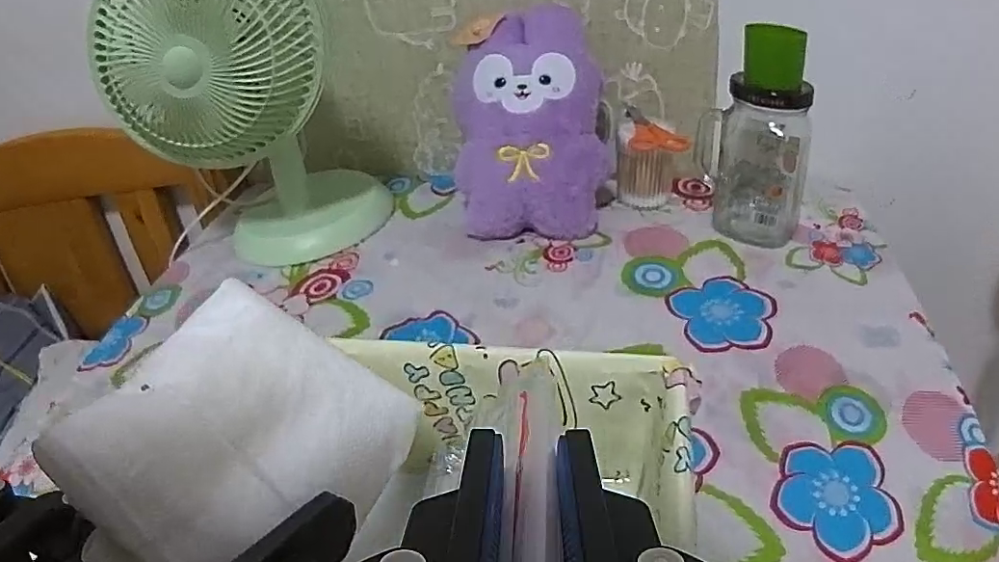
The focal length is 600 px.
If the green desk fan near (206, 32) is tapped gently on its right side as the camera sees it, so it shifts a bit, are the purple plush toy near (533, 162) and the green desk fan near (206, 32) closer together or further apart afterwards?
Answer:
further apart
In a horizontally flipped copy of this image, which side of the green desk fan near (206, 32) would the green lid near (774, 49) be on, right or left?
Answer:
left
If the green lid near (774, 49) and the purple plush toy near (533, 162) were packed in a box in reverse order from how the photo shows them, which side would the green lid near (774, 49) be on, left or right?
Answer:
left
Sweeping sideways from the photo's centre, which direction gets you to the wooden headboard near (19, 219) before you hit the edge, right or left?
Answer:
left
Of the two sideways gaps around the wooden headboard near (19, 219), is the gap to the left border the larger one?
Answer:
no
